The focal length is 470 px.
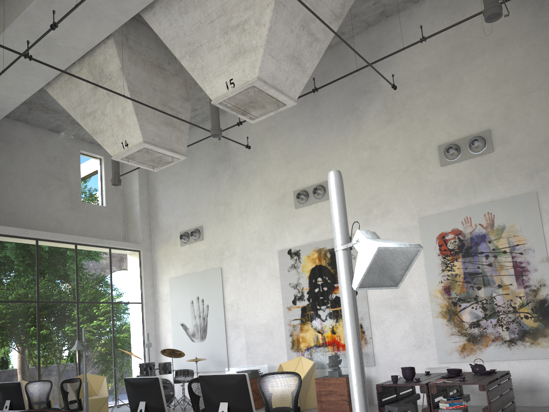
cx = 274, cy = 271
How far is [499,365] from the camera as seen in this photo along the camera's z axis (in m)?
8.86

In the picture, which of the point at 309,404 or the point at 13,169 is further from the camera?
the point at 13,169

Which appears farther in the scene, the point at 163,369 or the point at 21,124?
the point at 21,124

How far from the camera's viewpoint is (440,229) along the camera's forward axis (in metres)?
9.67

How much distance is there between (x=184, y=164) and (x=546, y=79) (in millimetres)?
10311

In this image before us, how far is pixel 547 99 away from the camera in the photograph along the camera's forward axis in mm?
8652

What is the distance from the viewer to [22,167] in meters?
13.7

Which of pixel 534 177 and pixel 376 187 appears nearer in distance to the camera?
pixel 534 177

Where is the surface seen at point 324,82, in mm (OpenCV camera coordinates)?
(1227, -4679, 11653)

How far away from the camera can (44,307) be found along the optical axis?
30556 millimetres

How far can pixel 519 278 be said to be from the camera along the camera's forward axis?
8723 mm

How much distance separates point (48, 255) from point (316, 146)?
2569cm

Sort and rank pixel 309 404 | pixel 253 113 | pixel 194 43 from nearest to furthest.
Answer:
pixel 194 43 → pixel 253 113 → pixel 309 404

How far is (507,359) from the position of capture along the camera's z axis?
8.76 meters

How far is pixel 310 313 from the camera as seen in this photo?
11454 mm

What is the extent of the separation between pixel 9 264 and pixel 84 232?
18.6 meters

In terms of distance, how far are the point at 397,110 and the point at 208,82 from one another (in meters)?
4.36

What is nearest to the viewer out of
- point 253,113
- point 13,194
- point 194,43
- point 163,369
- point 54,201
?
point 194,43

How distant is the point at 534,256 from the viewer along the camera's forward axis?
28.2ft

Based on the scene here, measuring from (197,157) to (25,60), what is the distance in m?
5.82

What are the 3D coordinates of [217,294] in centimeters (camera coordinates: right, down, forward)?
(-170, 67, 1399)

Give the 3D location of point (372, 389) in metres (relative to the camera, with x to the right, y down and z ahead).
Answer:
(2.17, 2.59, 10.37)

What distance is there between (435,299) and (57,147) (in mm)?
12086
